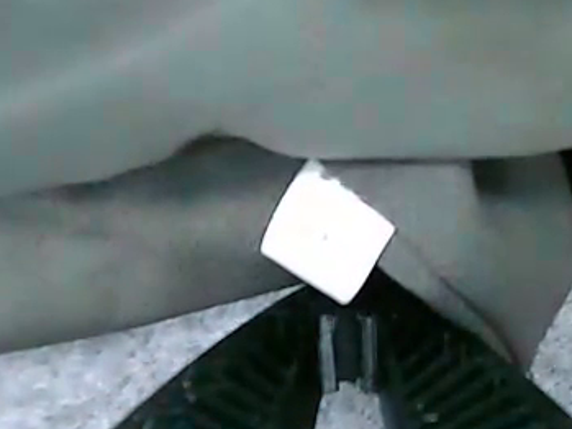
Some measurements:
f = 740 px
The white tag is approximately two centimetres in width.
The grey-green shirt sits twelve centimetres from the camera.
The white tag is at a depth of fourteen centimetres.
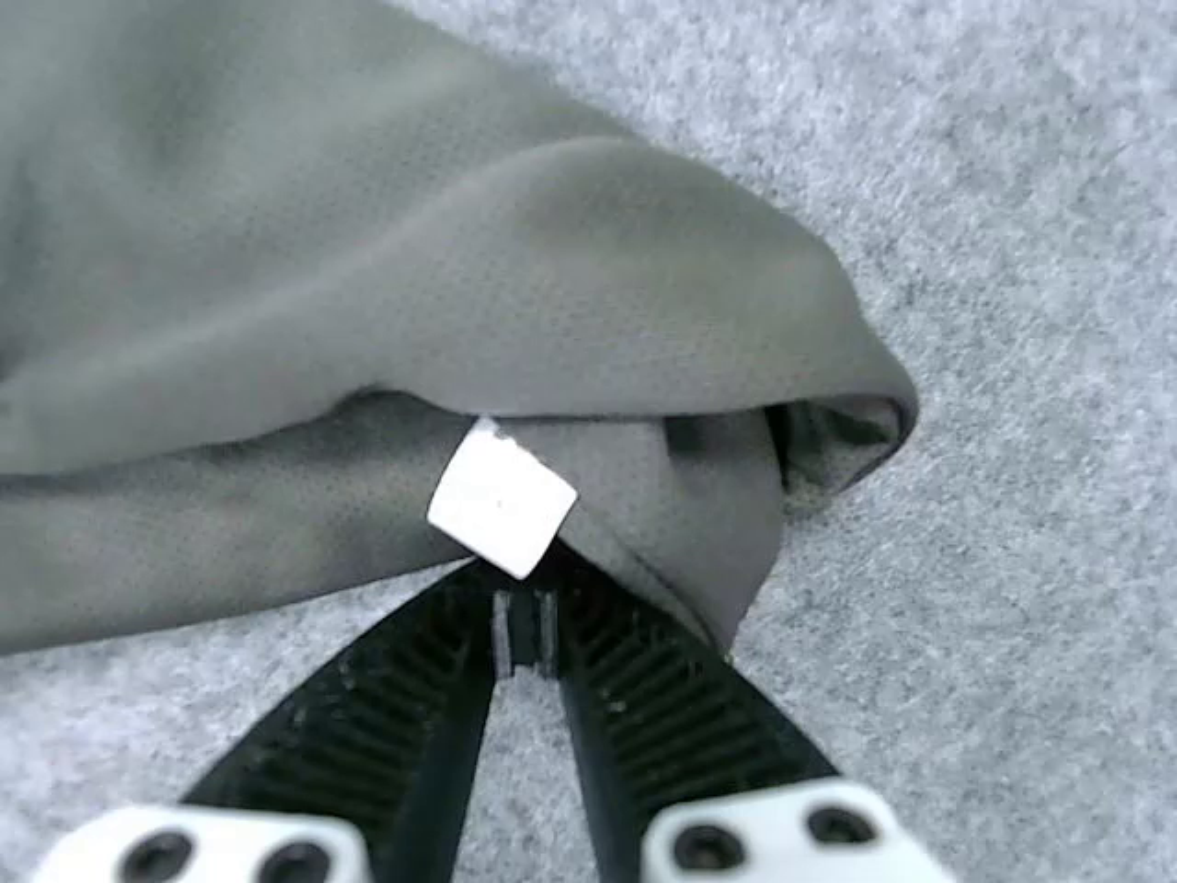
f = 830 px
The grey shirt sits twelve centimetres from the camera.
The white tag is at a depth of fourteen centimetres.
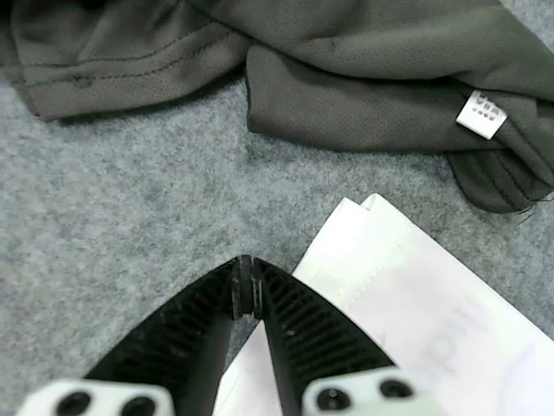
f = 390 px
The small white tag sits fourteen centimetres from the camera.
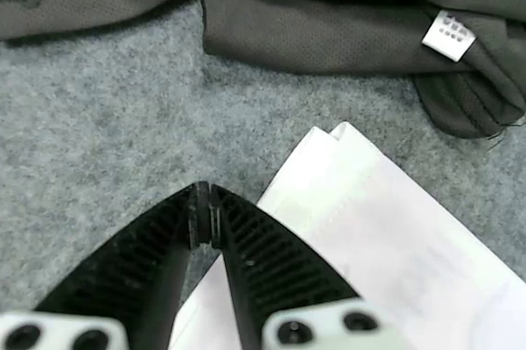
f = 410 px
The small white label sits fourteen centimetres from the camera.
